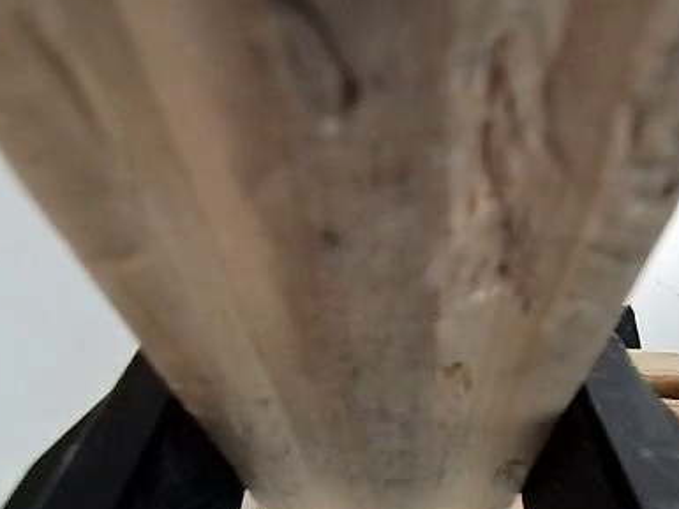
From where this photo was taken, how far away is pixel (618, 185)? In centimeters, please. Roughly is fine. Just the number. 4
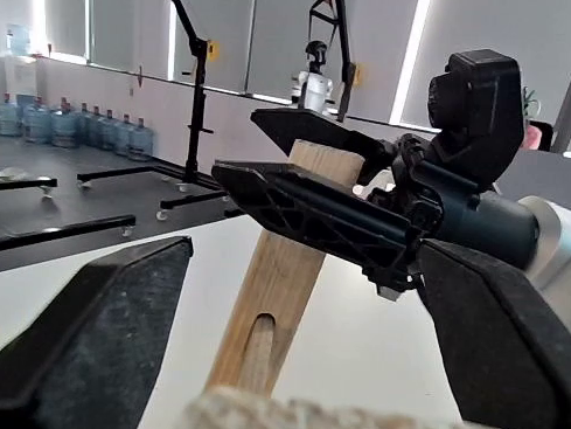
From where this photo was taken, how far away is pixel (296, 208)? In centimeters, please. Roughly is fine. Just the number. 13
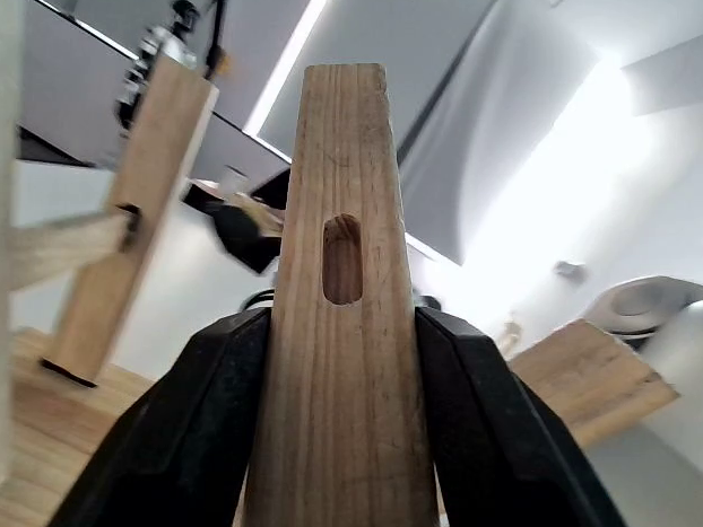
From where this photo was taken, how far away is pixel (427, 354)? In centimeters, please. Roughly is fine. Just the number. 8
